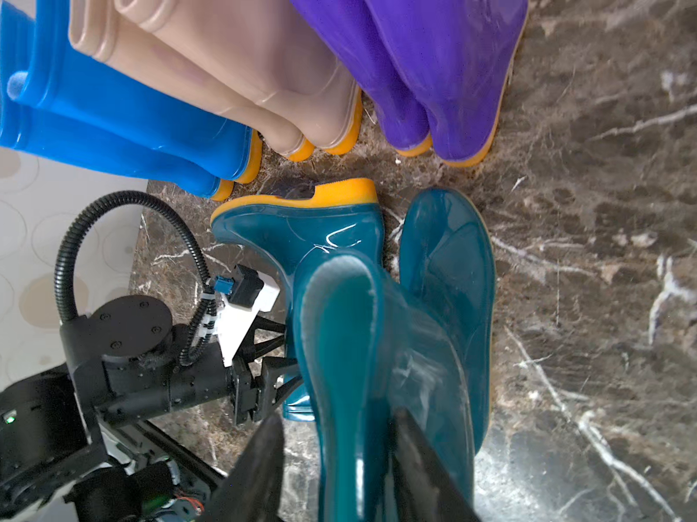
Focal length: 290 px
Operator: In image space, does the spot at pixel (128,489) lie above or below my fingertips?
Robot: below
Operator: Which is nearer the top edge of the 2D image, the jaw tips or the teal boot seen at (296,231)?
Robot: the teal boot seen at (296,231)
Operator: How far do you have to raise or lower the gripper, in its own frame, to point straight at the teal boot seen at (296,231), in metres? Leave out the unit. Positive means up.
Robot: -0.043
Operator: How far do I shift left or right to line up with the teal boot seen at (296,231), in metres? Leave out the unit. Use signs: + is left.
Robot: 0.052
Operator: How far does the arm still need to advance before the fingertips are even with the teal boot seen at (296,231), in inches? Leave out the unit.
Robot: 10.7
